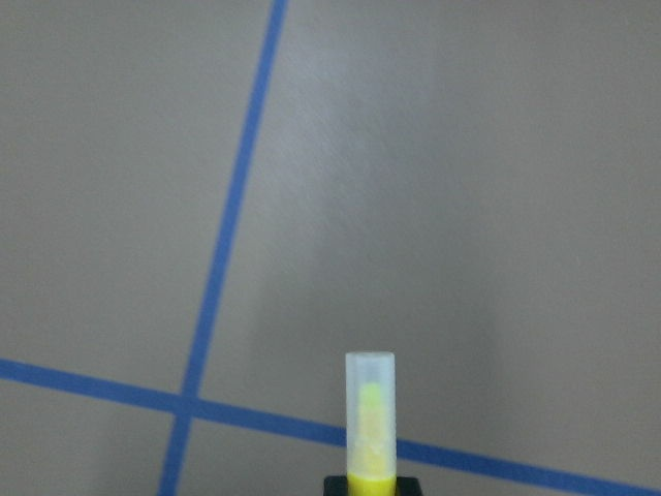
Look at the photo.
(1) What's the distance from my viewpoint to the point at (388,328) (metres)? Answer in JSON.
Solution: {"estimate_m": 0.293}
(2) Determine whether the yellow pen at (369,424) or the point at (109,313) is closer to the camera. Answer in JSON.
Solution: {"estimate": "yellow pen at (369,424)"}
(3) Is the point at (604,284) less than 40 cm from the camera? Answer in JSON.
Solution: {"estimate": true}
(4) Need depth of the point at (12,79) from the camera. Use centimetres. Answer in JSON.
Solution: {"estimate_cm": 32.7}
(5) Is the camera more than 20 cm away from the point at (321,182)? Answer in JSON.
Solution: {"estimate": true}
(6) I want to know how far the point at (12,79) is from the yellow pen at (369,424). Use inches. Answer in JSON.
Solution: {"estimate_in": 13.3}
